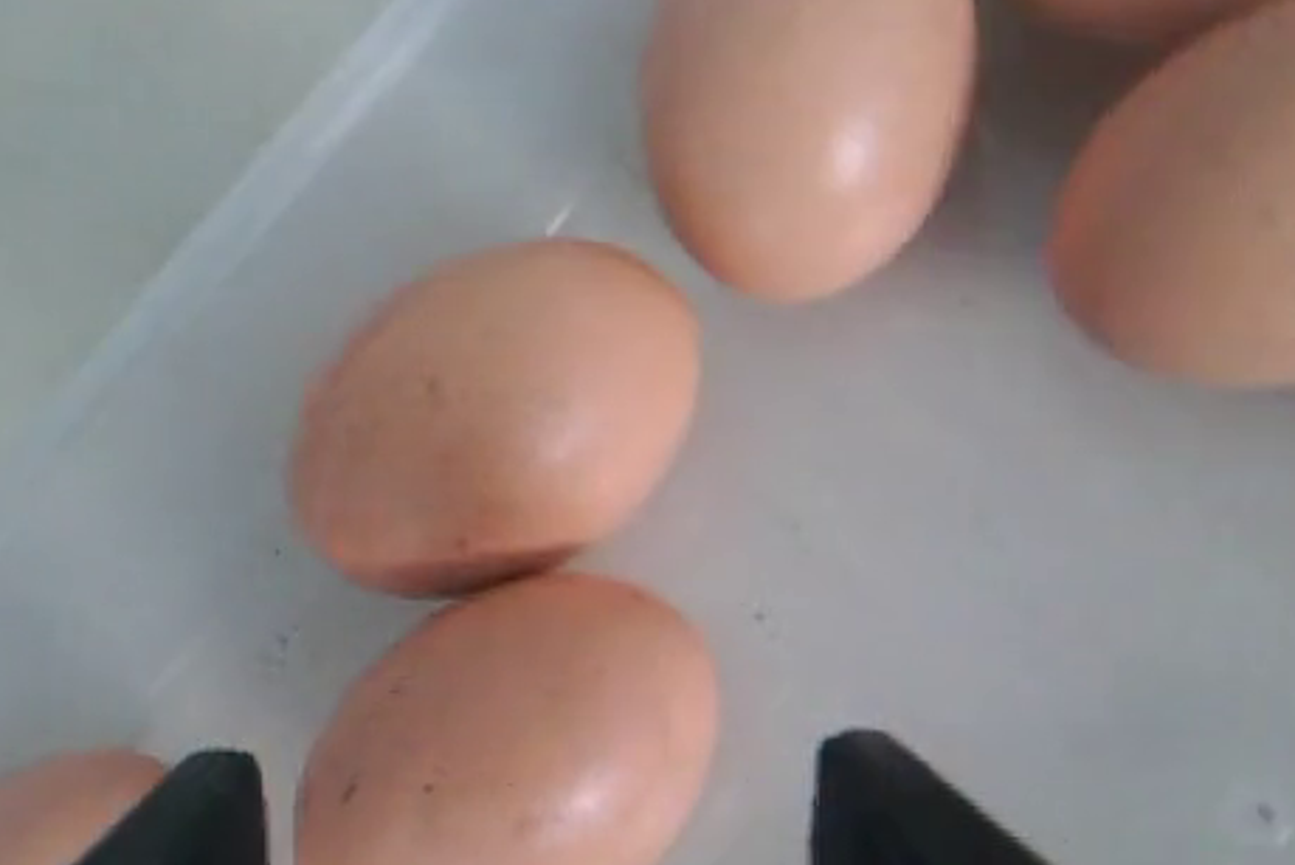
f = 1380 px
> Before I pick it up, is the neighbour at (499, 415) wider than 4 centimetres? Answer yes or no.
Yes.
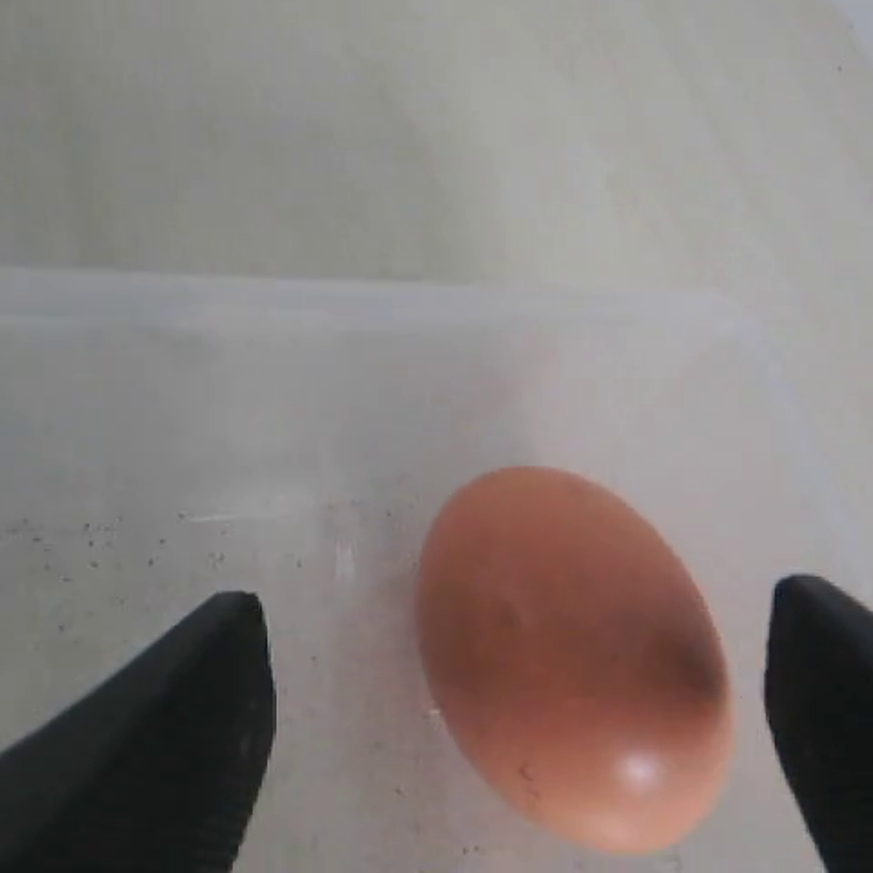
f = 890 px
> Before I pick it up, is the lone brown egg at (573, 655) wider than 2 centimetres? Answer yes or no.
Yes.
